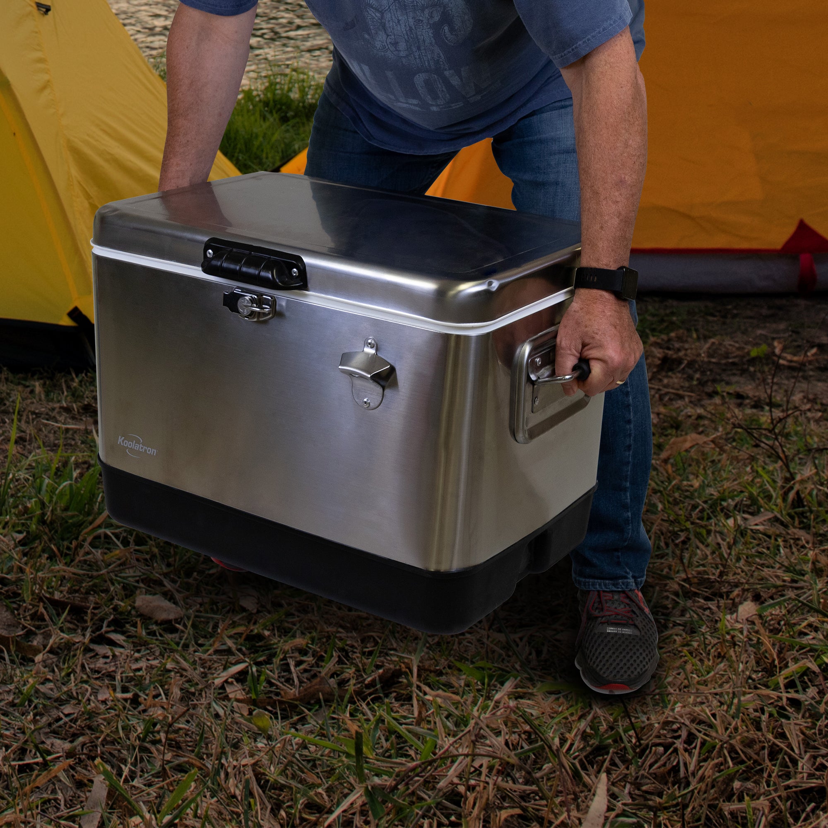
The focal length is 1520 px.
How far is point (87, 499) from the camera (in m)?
2.515
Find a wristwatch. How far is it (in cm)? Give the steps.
Location: (608, 280)
Opposite edges: (574, 275), (637, 285)
Size in pixels = sqrt((637 - 574)^2 + (285 - 275)^2) = 64 px
Real size ≈ 7.8 cm
Depth = focal length * real size / size in pixels = 1520 * 7.8 / 64 = 185.2 cm
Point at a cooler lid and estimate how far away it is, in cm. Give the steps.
Location: (357, 241)
Opposite edges: (99, 212), (569, 268)
Size in pixels = sqrt((569 - 99)^2 + (268 - 212)^2) = 473 px
Real size ≈ 59.6 cm
Depth = focal length * real size / size in pixels = 1520 * 59.6 / 473 = 191.5 cm
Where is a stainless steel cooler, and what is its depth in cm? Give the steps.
Location: (341, 388)
Opposite edges: (97, 285), (589, 496)
Size in pixels = sqrt((589 - 97)^2 + (496 - 285)^2) = 535 px
Real size ≈ 66.9 cm
Depth = focal length * real size / size in pixels = 1520 * 66.9 / 535 = 190.1 cm
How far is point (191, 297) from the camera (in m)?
1.926
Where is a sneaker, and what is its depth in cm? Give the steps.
Location: (615, 641)
Opposite edges: (611, 592), (620, 692)
Size in pixels = sqrt((620 - 611)^2 + (692 - 592)^2) = 100 px
Real size ≈ 14.5 cm
Depth = focal length * real size / size in pixels = 1520 * 14.5 / 100 = 220.4 cm
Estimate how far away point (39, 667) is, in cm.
215.4
